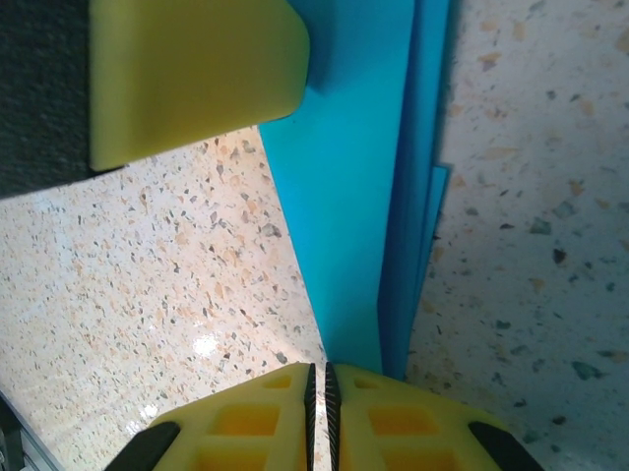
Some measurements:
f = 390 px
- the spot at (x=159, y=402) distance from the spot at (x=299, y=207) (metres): 0.115
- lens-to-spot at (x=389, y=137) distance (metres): 0.072
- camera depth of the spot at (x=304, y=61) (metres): 0.069
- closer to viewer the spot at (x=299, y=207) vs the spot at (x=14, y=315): spot at (x=299, y=207)
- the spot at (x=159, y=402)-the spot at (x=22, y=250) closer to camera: spot at (x=159, y=402)
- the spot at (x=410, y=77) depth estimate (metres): 0.068
